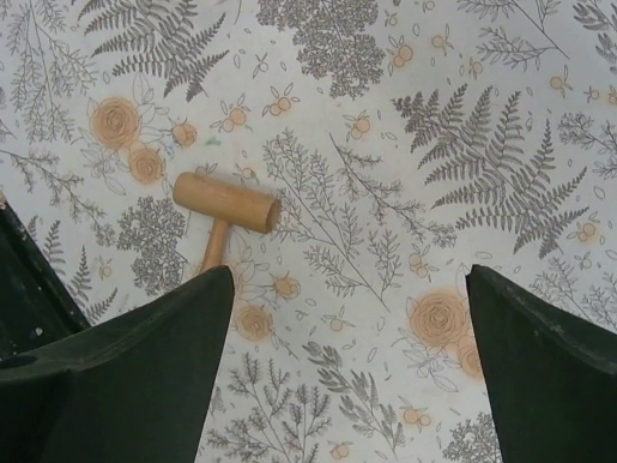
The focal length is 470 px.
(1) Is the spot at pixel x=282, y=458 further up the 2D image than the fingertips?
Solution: No.
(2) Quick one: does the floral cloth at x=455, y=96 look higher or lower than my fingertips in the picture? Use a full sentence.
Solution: In the picture, the floral cloth at x=455, y=96 appears higher than the fingertips.
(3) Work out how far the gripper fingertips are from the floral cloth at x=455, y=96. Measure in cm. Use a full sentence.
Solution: The separation between the fingertips and the floral cloth measures 22.8 centimetres.
